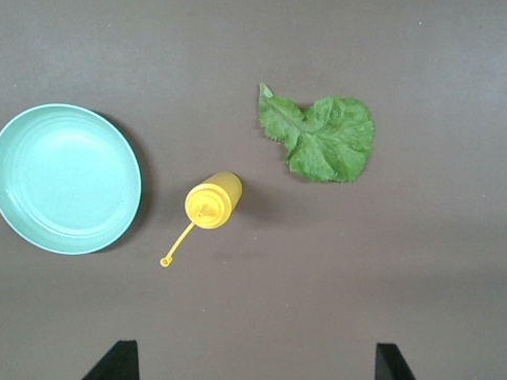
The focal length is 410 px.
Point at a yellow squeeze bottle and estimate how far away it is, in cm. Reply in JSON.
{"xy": [212, 200], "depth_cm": 40.1}
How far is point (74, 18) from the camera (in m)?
0.51
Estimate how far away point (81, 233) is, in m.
0.55
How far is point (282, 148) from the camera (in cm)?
54.2
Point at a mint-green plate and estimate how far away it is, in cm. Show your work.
Location: (63, 171)
Opposite edges: (64, 104), (64, 253)
Size in pixels = 253 - 104 = 149 px
Actual size ≈ 19.7 cm
Distance from the camera = focal length × actual size / size in pixels = 410 × 19.7 / 149 = 54.2 cm
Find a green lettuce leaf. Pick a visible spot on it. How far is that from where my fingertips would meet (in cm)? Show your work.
Where the fingertips would meet: pixel (260, 352), depth ≈ 16.4 cm
Green lettuce leaf: pixel (328, 140), depth ≈ 53.1 cm
Forward = object depth - fingertip depth = 53.1 - 16.4 = 36.7 cm
Right of the fingertips ≈ 6.4 cm
Down from the fingertips ≈ -14.5 cm
Distance = √(forward² + right² + down²) = √(36.7² + 6.4² + (-14.5)²) = 40.0 cm
